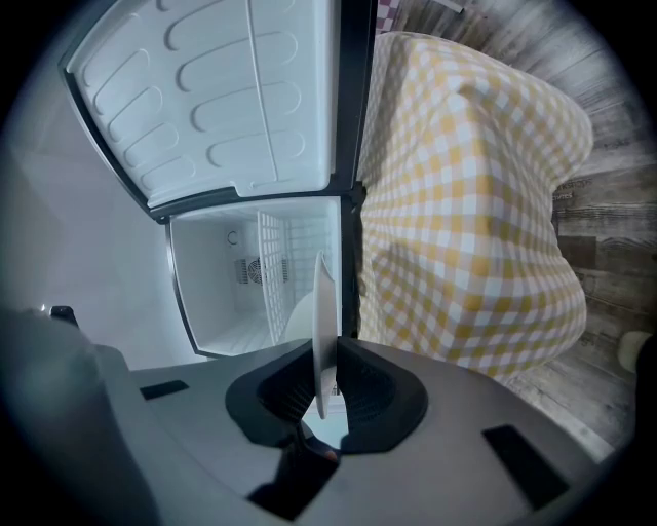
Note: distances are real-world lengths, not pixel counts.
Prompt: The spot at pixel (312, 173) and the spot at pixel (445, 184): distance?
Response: 6.3 inches

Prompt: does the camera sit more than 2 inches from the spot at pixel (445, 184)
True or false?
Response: true

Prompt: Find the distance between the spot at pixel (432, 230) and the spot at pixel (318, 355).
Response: 4.5 inches

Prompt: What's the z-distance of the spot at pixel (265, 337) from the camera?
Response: 16.6 inches

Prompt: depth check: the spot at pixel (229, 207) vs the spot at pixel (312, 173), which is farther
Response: the spot at pixel (229, 207)

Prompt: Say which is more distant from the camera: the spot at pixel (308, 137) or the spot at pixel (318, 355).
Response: the spot at pixel (308, 137)

